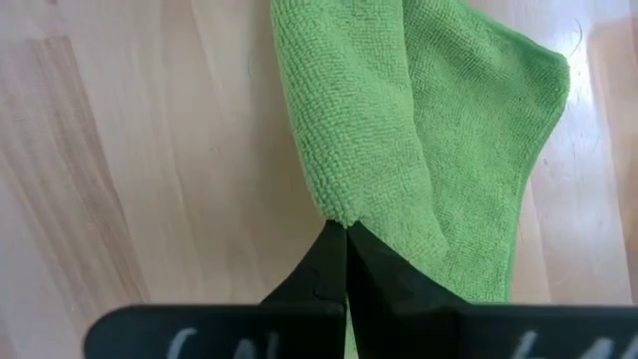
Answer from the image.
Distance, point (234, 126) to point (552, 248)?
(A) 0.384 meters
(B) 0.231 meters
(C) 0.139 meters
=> B
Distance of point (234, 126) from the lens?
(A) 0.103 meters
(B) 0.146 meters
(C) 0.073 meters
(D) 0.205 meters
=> B
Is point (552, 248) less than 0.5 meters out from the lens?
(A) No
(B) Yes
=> B
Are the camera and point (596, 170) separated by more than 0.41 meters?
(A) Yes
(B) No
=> B
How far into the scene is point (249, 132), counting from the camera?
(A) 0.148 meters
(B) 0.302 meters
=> A
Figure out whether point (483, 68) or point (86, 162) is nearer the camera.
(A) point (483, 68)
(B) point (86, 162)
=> B
